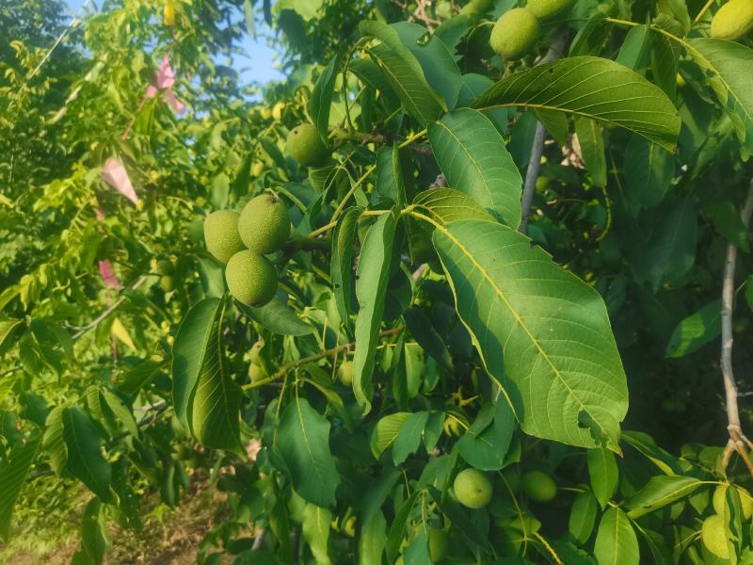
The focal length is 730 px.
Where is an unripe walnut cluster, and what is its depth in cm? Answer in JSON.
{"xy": [249, 246], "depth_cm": 56.3}
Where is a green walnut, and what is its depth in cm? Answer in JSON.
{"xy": [264, 224], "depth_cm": 55.4}
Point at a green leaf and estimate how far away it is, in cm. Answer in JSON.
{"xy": [537, 333], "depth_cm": 42.9}
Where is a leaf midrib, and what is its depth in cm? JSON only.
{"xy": [517, 317], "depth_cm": 43.2}
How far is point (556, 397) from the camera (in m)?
0.428
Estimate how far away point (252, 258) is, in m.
0.560
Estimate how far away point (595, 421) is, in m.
0.427
